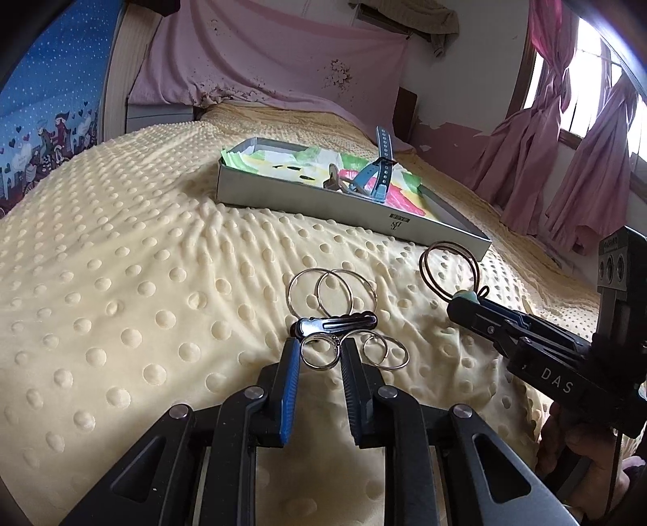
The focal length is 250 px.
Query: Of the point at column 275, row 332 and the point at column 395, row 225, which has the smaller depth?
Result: the point at column 275, row 332
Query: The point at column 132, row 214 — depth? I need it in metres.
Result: 0.155 m
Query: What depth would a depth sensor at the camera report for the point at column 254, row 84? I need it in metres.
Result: 1.006 m
